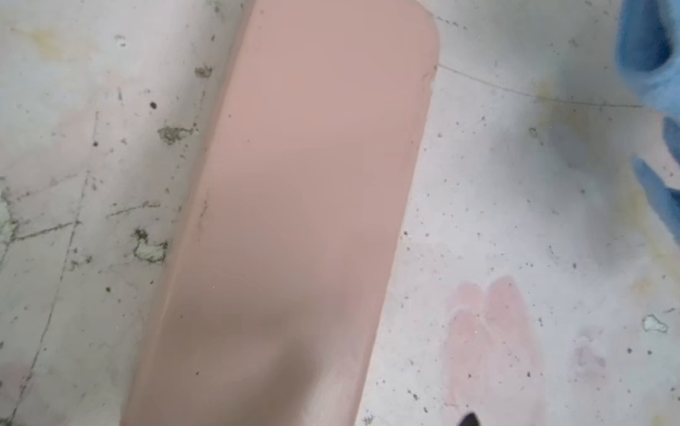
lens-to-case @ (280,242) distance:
12.5 centimetres.
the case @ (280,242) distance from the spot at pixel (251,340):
2.8 centimetres.
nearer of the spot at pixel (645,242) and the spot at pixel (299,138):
The spot at pixel (299,138).
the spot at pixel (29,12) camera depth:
12.0 centimetres.
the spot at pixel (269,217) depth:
12.4 centimetres.
